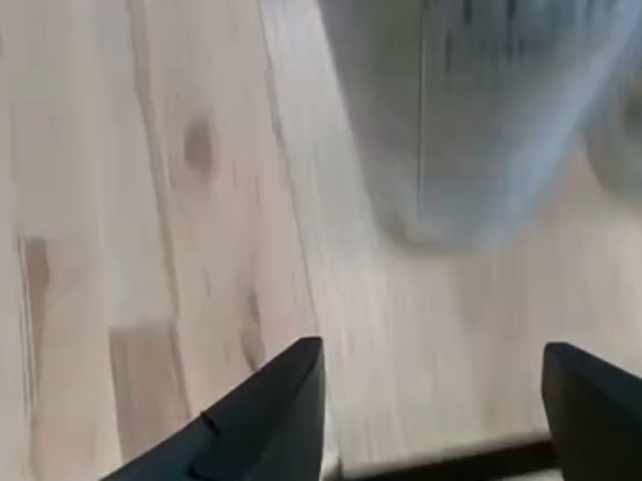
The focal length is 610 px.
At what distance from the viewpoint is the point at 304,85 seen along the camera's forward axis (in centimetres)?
22.1

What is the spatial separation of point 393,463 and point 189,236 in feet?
0.724

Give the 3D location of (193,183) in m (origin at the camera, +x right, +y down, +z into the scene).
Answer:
(-0.075, -0.034, 0.379)

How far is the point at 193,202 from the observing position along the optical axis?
14.83 inches

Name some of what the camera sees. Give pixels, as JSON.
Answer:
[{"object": "pale cans", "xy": [486, 72]}]

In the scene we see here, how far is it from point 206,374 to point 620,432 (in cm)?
30.1

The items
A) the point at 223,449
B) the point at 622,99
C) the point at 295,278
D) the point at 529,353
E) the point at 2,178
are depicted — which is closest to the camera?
the point at 223,449

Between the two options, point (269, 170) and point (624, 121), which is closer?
point (624, 121)

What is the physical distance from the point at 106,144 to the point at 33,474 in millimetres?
195

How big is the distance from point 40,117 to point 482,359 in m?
0.329

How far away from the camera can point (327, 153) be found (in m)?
0.214

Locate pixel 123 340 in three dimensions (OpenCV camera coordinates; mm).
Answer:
(-111, 58, 363)

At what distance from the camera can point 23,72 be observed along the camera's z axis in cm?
41.3

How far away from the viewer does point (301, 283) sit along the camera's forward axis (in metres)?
0.356

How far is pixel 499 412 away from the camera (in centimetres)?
18.7

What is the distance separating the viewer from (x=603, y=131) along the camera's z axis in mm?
187

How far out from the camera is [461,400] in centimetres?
19.0

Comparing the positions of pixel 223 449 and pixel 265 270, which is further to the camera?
pixel 265 270
